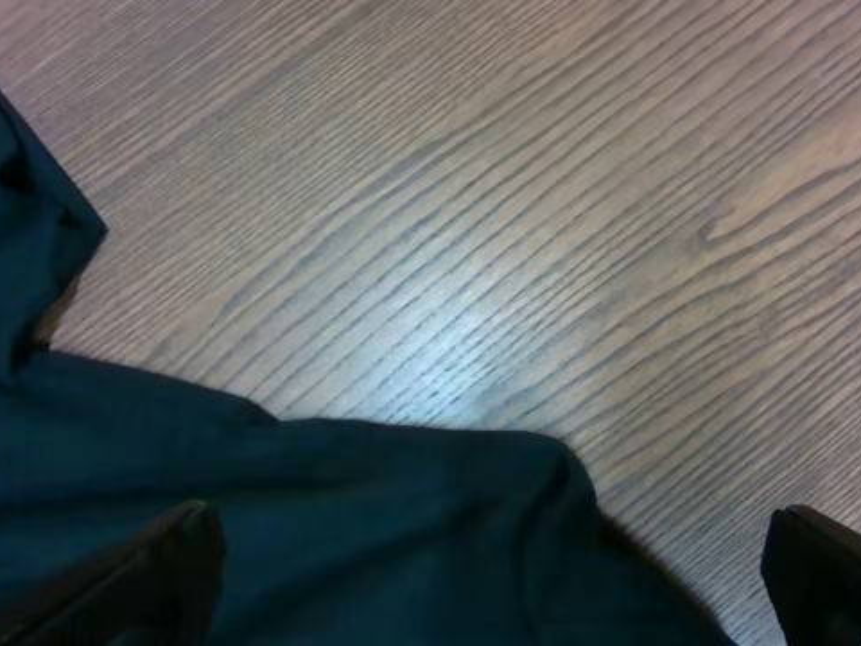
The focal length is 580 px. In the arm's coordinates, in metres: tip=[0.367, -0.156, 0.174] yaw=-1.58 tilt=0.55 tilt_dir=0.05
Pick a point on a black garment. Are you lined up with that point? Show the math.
Black garment: pixel (420, 537)
Going straight down, the gripper lands at: (509, 442)
Offset right in the image ≈ -0.041 m
Offset up in the image ≈ -0.042 m
Image right, in the arm's axes = (cos(yaw), sin(yaw)) = (cos(-1.58), sin(-1.58)) = (-0.009, -1.000)
Image up, in the arm's axes = (-sin(yaw), cos(yaw)) = (1.000, -0.009)
Move = offset right * image right + offset up * image up = -0.041 * (-0.009, -1.000) + (-0.042) * (1.000, -0.009) = (-0.042, 0.041) m
Goal = tip + move = (0.367, -0.156) + (-0.042, 0.041) = (0.325, -0.115) m
Distance to move = sqrt((-0.042)^2 + 0.041^2) = 0.059 m
Lined up (within 0.02 m)? 0.059 >= 0.02, so no
